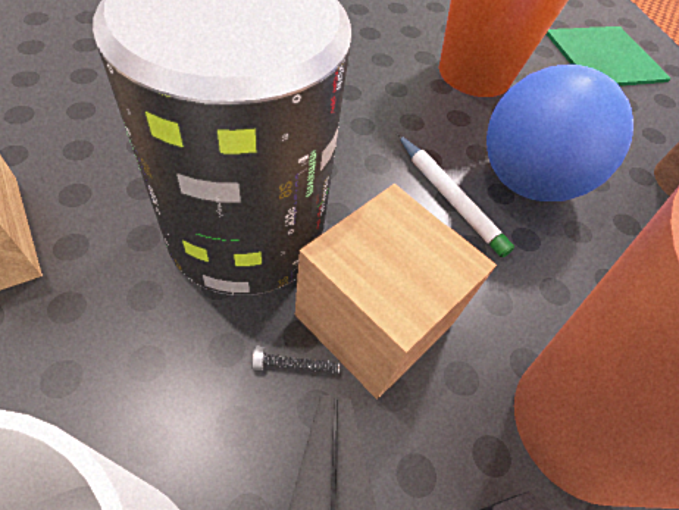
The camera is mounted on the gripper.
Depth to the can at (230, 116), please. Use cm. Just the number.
12
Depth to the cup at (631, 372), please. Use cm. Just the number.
12
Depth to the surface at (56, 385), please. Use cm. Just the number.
17
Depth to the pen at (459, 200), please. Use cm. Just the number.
24
